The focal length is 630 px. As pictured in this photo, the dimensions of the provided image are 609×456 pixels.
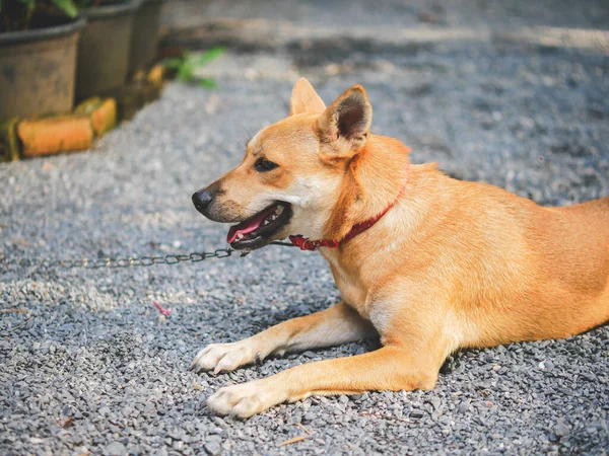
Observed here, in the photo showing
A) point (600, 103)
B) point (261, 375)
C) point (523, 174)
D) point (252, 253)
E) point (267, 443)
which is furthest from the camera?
point (600, 103)

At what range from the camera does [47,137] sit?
6.59 m

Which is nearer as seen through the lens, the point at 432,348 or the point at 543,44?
the point at 432,348

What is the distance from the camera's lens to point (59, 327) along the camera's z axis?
13.1 feet

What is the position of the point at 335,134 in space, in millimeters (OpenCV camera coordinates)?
(175, -530, 3551)

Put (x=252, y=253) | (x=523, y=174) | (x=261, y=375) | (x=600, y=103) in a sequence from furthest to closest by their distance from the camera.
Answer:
(x=600, y=103) > (x=523, y=174) > (x=252, y=253) > (x=261, y=375)

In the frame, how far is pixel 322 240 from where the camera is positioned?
3.76 meters

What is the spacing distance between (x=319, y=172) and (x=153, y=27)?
7034 mm

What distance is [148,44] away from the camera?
9.50 m

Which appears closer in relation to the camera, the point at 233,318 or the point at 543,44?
the point at 233,318

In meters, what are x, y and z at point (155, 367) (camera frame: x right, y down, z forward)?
(-0.86, 0.81, 3.64)

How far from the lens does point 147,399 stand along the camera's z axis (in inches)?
132

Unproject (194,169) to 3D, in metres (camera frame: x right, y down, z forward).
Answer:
(-1.21, -0.64, 6.88)

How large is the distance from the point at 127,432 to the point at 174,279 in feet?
5.93

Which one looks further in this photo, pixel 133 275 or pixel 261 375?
pixel 133 275

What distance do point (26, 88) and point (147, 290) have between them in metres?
3.07

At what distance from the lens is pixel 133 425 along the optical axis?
316 cm

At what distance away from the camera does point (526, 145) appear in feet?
24.5

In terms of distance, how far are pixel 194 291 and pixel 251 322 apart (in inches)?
23.9

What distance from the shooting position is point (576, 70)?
10.0m

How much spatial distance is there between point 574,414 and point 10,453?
110 inches

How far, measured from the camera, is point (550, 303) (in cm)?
375

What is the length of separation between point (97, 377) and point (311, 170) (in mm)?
1668
